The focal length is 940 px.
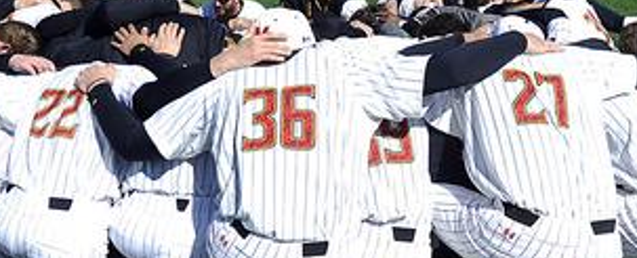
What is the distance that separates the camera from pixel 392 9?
7141 millimetres

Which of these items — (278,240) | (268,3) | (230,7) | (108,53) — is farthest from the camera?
(268,3)

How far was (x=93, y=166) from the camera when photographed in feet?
10.8

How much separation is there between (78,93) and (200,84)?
1.83ft

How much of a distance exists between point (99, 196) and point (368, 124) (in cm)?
100

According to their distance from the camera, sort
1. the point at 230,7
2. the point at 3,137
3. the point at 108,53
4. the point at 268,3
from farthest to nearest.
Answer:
the point at 268,3 → the point at 230,7 → the point at 108,53 → the point at 3,137

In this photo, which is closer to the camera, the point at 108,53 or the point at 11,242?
the point at 11,242

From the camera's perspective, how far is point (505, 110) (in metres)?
3.08

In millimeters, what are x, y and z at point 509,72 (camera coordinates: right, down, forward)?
(640, -191, 3132)

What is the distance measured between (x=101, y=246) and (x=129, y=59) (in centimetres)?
111

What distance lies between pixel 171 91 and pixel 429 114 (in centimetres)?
90

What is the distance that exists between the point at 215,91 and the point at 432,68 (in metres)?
0.72

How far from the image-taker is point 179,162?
333 cm

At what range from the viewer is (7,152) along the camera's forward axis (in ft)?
12.2

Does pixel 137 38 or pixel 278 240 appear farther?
pixel 137 38

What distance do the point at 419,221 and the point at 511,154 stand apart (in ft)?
1.31

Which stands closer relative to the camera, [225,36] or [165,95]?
[165,95]

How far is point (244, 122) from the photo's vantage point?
3017 millimetres

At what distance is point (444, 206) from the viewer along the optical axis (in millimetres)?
3295

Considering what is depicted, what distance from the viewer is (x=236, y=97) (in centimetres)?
306

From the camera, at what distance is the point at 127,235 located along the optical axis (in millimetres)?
3317

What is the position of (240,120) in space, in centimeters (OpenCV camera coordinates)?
(-25, -3, 302)

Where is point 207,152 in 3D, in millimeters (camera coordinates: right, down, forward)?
(-395, 81, 3323)
